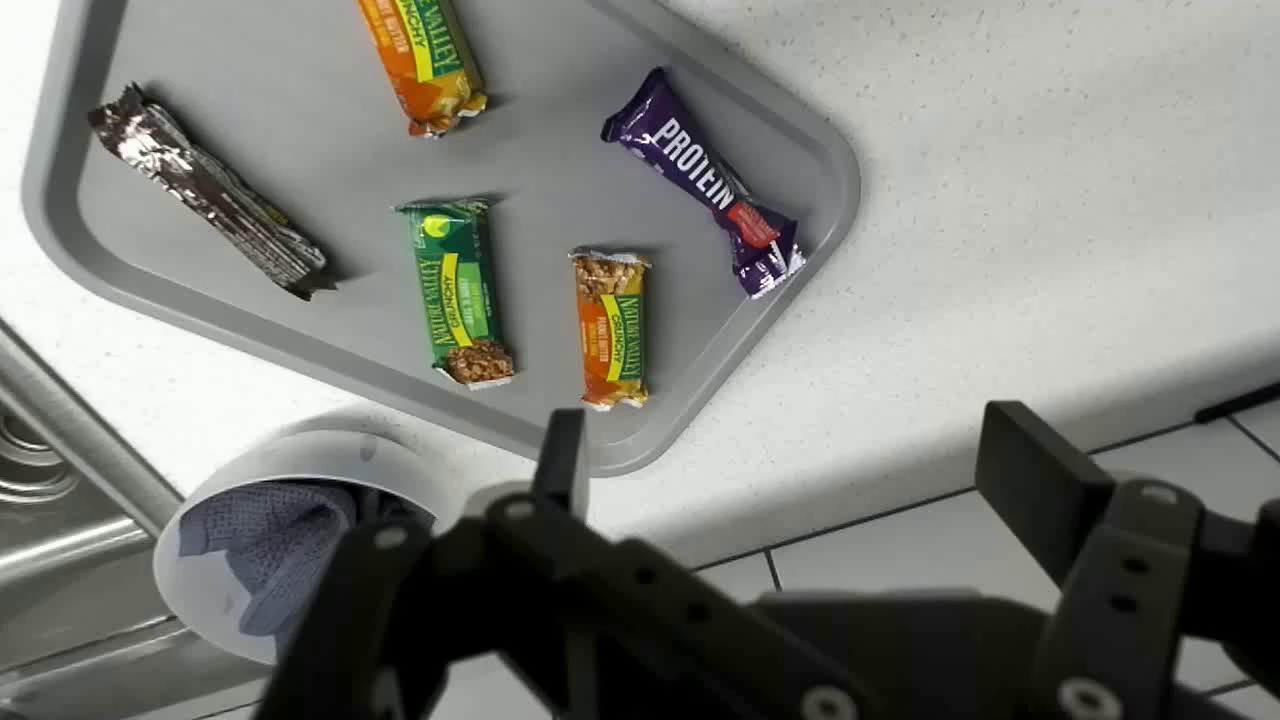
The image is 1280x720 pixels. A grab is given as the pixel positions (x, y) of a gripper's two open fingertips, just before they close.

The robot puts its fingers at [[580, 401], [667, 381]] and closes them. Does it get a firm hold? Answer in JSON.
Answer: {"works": false, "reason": "off_balance"}

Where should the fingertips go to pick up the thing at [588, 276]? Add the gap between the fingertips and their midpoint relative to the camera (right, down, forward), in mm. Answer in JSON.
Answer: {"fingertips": [[565, 329], [655, 324]], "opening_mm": 61, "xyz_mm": [-24, -17, 489]}

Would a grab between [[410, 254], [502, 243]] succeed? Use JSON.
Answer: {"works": true}

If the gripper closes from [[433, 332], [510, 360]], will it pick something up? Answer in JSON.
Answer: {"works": false, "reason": "too_narrow"}

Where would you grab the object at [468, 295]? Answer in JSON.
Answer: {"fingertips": [[411, 298], [511, 290]]}

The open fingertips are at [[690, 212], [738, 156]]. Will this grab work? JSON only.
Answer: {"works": true}

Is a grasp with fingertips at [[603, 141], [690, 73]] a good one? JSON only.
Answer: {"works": false, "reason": "off_balance"}

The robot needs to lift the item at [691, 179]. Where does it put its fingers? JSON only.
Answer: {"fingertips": [[682, 204], [737, 155]]}

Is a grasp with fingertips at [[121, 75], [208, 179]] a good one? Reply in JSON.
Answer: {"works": false, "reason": "finger_hits_object"}

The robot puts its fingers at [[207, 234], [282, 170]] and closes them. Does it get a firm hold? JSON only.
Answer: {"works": true}

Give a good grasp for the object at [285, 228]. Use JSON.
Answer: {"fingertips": [[186, 213], [263, 151]]}

